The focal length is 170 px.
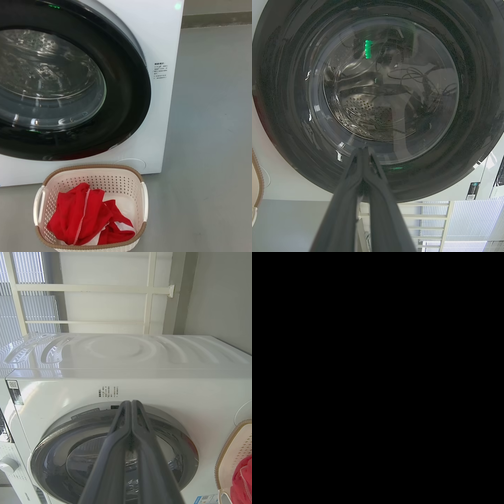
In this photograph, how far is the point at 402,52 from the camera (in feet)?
1.01

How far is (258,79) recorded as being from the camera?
10.85 inches

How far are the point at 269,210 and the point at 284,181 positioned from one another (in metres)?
0.28

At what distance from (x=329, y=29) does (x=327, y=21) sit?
0.047 ft

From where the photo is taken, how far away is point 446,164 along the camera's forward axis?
352 millimetres

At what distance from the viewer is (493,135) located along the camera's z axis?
314mm

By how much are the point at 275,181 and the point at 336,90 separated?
30.9 cm

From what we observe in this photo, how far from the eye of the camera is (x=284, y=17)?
9.12 inches

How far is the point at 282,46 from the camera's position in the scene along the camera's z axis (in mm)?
253

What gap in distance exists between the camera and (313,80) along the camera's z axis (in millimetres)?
319

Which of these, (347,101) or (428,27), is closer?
(428,27)

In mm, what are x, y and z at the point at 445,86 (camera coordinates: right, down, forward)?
(123, -73, 322)

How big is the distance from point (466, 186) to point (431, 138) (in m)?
0.16

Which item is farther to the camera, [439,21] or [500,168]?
[500,168]

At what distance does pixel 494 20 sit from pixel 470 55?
0.177 feet

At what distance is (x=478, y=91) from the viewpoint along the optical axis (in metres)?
0.29

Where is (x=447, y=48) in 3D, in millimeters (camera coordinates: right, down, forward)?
(114, -128, 284)

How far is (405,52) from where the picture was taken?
0.31 m

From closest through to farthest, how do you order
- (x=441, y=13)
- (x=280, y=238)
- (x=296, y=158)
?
(x=441, y=13) < (x=296, y=158) < (x=280, y=238)

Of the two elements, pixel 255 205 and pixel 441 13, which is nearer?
pixel 441 13

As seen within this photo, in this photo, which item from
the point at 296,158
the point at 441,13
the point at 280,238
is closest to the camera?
the point at 441,13

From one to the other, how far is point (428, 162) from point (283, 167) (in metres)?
0.35

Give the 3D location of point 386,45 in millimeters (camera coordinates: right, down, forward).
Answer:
(15, -144, 302)
